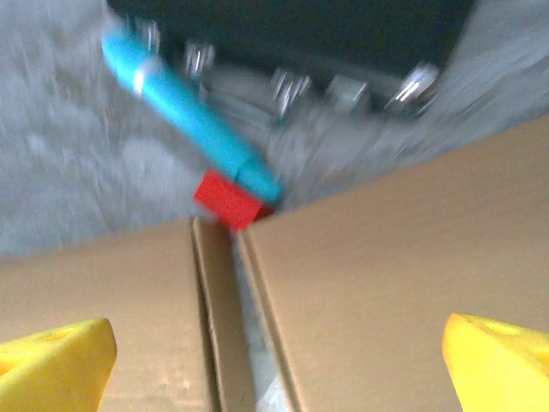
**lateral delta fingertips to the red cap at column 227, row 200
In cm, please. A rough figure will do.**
With respect to the gripper tips, the lateral displacement of the red cap at column 227, row 200 is 4 centimetres to the left.

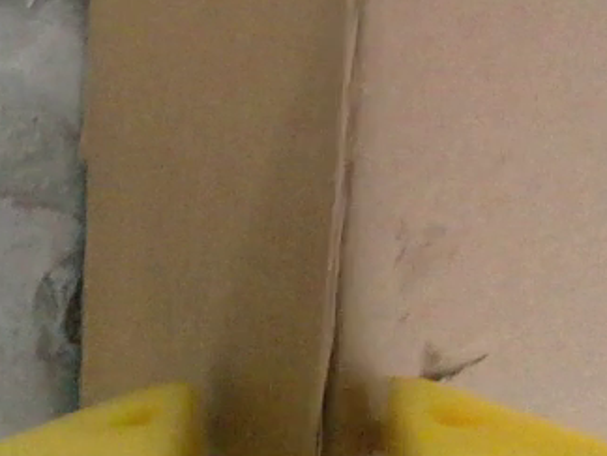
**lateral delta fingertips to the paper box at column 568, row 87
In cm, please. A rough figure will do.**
With respect to the gripper tips, the lateral displacement of the paper box at column 568, row 87 is 5 centimetres to the right.

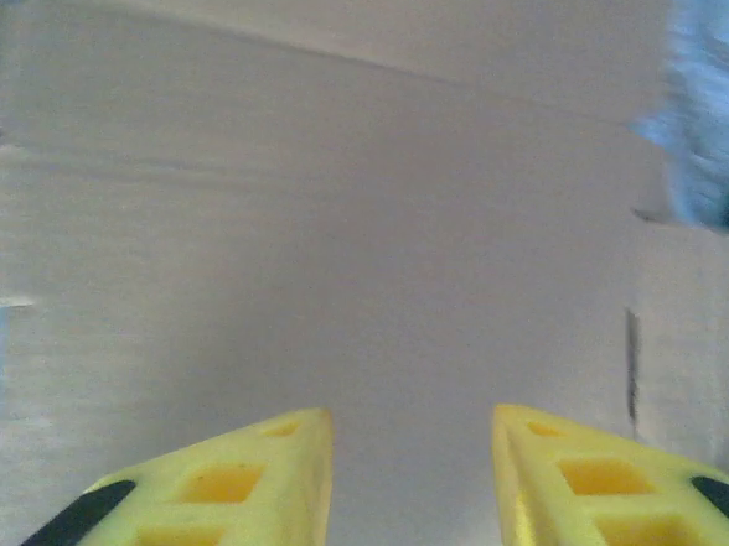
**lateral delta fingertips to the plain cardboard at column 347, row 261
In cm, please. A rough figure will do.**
With respect to the gripper tips, the lateral displacement of the plain cardboard at column 347, row 261 is 3 centimetres to the left.

